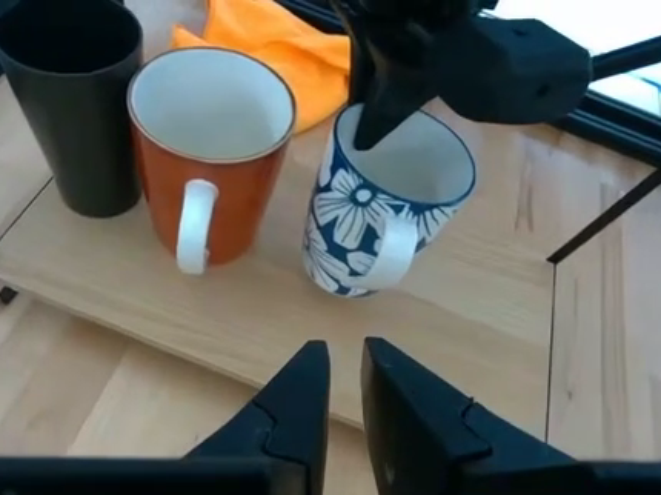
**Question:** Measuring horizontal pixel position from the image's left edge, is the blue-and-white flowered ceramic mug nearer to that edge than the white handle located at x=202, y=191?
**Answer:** No

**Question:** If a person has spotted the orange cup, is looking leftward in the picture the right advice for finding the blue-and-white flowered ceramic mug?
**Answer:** No

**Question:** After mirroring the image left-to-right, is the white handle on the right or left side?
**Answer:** Right

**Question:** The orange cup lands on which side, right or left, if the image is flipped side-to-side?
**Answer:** Right

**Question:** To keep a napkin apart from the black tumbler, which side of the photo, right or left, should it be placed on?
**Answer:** Right

